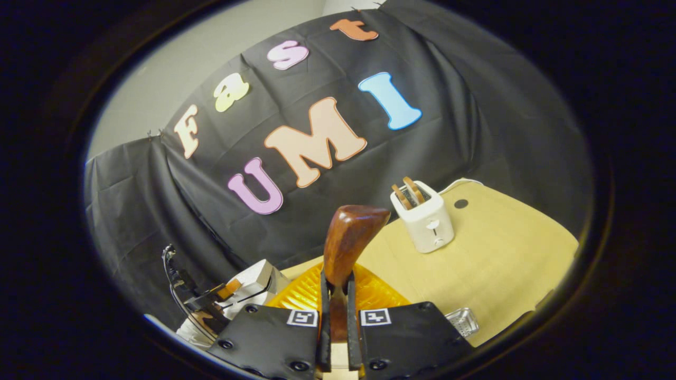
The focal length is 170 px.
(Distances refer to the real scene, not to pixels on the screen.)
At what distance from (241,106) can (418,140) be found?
33.12 inches

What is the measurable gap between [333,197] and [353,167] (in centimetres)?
17.9

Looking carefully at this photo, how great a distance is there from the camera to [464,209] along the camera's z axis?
497 millimetres

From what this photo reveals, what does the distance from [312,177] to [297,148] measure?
0.157 meters

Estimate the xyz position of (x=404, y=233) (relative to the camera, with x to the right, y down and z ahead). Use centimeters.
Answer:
(24.3, 16.6, 59.0)

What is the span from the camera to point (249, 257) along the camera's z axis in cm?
86.8

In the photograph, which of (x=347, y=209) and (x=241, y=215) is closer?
(x=347, y=209)

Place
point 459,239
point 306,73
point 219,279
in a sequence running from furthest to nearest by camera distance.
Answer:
point 219,279 → point 306,73 → point 459,239

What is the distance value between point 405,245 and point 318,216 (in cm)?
43.3

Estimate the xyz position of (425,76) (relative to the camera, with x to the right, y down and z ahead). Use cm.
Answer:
(39.0, -60.3, 51.2)

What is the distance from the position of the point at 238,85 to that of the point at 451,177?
118.7 cm

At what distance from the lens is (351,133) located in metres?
0.660

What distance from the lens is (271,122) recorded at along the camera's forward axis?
64.7 centimetres

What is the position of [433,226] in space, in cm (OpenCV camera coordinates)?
(23.7, 9.2, 37.5)

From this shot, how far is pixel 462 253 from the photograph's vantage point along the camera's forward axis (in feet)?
1.161

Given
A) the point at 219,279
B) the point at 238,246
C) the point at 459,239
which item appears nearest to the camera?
the point at 459,239

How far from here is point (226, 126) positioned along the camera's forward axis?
650mm

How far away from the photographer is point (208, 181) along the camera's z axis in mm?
755

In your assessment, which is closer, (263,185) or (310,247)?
(263,185)

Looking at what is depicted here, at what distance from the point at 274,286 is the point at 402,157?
72.9cm

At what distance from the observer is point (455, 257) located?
0.360 meters

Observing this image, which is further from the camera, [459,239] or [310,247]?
[310,247]

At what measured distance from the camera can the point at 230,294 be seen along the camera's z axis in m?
0.257
